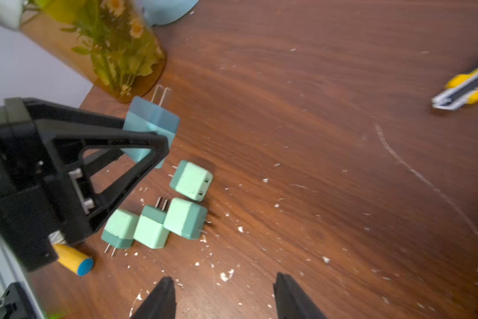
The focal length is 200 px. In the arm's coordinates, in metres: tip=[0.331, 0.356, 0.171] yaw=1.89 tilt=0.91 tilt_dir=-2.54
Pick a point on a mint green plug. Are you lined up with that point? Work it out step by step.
Mint green plug: at (191, 180)
Spot straight below the gripper: (264, 275)
Gap right in the image: about -0.087 m
Gap up in the image: about 0.110 m
Image right, in the arm's axes = (cos(yaw), sin(yaw)) = (cos(1.89), sin(1.89)) = (-0.314, 0.949)
Image up, in the arm's axes = (-sin(yaw), cos(yaw)) = (-0.949, -0.314)
Move = gap right * image right + gap up * image up = -0.087 * (-0.314, 0.949) + 0.110 * (-0.949, -0.314) = (-0.077, -0.117) m
New position = tip + move = (0.331, 0.356) + (-0.077, -0.117) = (0.254, 0.239) m
Distance to move = sqrt((-0.077)^2 + (-0.117)^2) = 0.140 m
Lined up (within 0.02 m)? 0.140 >= 0.02, so no
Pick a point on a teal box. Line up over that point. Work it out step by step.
Teal box: at (148, 117)
Spot straight below the gripper: (264, 275)
Gap right in the image: about -0.063 m
Gap up in the image: about 0.112 m
Image right, in the arm's axes = (cos(yaw), sin(yaw)) = (cos(1.89), sin(1.89)) = (-0.314, 0.949)
Image up, in the arm's axes = (-sin(yaw), cos(yaw)) = (-0.949, -0.314)
Move = gap right * image right + gap up * image up = -0.063 * (-0.314, 0.949) + 0.112 * (-0.949, -0.314) = (-0.087, -0.095) m
New position = tip + move = (0.331, 0.356) + (-0.087, -0.095) = (0.244, 0.261) m
Distance to move = sqrt((-0.087)^2 + (-0.095)^2) = 0.129 m
Lined up before the move (within 0.02 m)? 0.129 >= 0.02, so no
